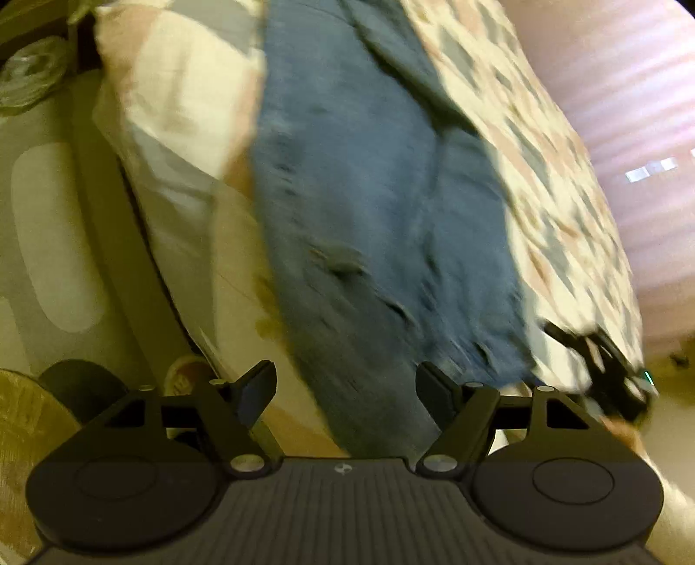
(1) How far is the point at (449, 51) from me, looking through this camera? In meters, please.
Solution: 0.520 m.
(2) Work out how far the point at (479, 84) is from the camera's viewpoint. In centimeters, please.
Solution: 57.2 cm.
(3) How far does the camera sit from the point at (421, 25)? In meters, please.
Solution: 0.475 m.
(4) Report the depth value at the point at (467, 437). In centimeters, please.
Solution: 6.9 cm.
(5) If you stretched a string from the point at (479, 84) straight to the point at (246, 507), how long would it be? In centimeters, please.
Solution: 79.8 cm.
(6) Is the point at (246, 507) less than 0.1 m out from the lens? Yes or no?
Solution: Yes.
